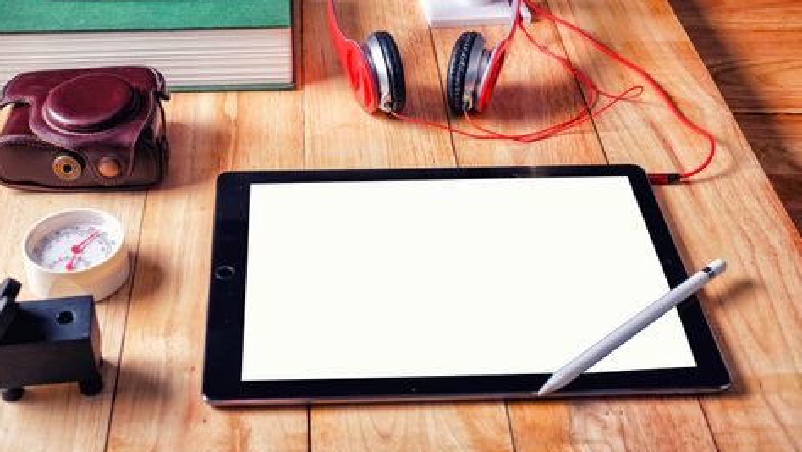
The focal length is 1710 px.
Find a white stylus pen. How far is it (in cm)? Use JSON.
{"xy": [631, 327], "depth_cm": 106.3}
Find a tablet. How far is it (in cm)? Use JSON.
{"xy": [442, 283], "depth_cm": 111.8}
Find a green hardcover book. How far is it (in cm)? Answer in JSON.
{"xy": [151, 29], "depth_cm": 124.3}
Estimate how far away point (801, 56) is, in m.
1.385
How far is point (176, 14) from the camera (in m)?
1.257
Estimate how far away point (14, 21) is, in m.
1.244
